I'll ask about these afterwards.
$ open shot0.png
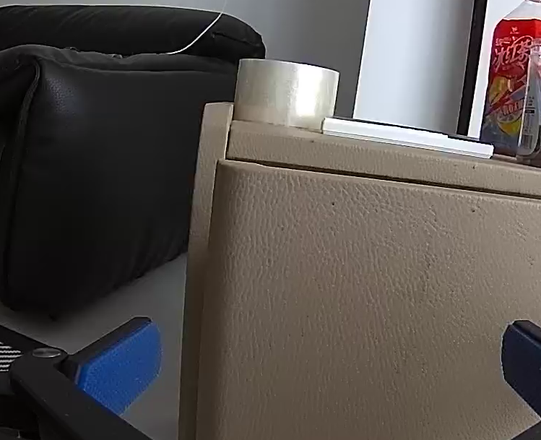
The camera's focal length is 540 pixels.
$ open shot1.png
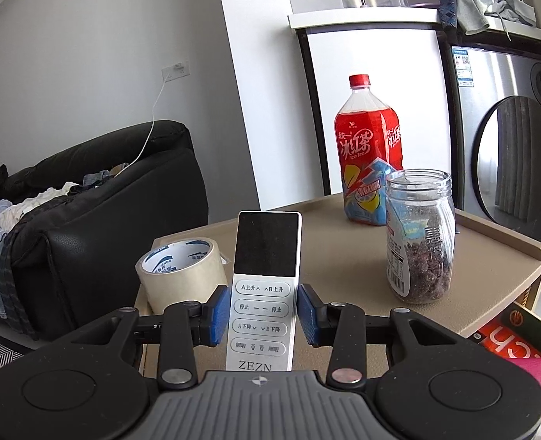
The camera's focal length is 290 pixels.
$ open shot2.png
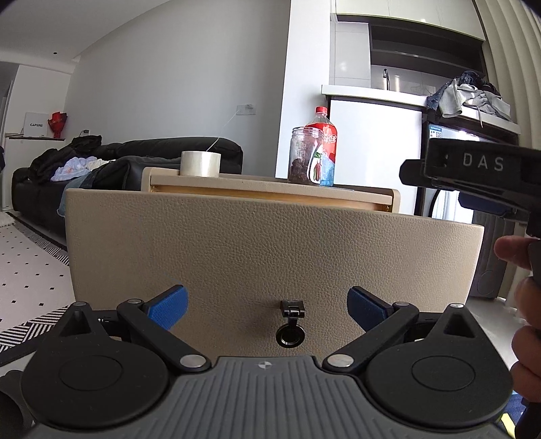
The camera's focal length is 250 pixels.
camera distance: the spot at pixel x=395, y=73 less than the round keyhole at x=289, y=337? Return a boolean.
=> false
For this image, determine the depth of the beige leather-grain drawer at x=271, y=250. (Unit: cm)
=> 18.5
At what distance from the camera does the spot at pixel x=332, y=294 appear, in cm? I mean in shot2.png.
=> 19.3
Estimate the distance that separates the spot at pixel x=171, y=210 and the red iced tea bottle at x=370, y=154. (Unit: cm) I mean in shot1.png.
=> 89.0
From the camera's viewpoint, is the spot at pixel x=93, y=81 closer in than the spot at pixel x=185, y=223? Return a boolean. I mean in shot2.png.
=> false
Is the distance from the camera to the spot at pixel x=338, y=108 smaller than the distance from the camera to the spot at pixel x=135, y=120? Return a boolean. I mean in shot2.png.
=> true
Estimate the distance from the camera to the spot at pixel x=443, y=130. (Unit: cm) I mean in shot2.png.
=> 89.8
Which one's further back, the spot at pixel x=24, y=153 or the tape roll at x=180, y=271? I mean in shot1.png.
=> spot at pixel x=24, y=153
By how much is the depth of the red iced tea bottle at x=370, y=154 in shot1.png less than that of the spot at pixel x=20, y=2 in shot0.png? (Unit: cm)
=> 181.0
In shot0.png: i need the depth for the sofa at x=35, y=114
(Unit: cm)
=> 82.0
